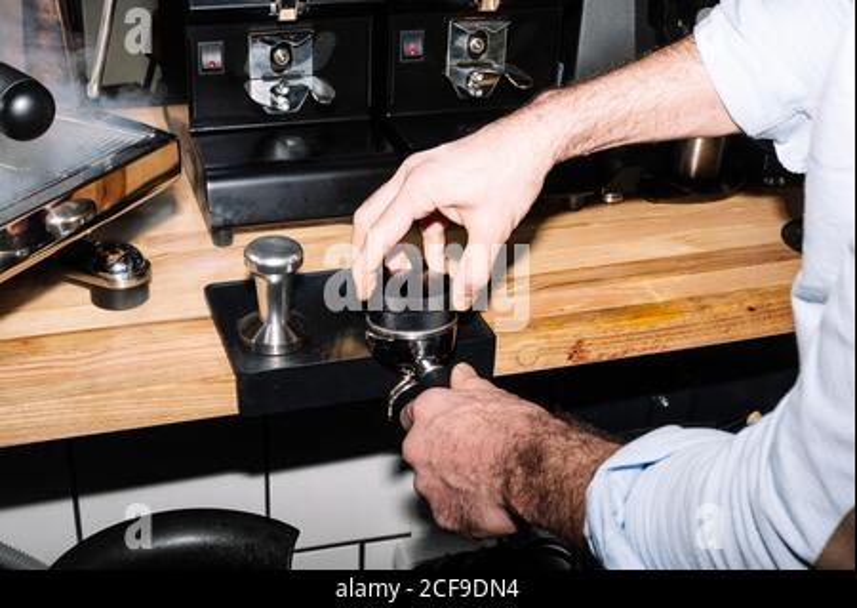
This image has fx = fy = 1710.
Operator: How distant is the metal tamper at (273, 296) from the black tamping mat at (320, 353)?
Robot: Roughly 0.06 m.
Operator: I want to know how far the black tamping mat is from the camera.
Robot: Roughly 1.28 m.
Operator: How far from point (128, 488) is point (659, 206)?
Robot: Roughly 0.59 m.
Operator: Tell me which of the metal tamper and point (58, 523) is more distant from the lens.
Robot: Point (58, 523).
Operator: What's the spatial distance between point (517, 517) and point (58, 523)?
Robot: Roughly 0.61 m.
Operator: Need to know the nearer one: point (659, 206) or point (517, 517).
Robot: Point (517, 517).
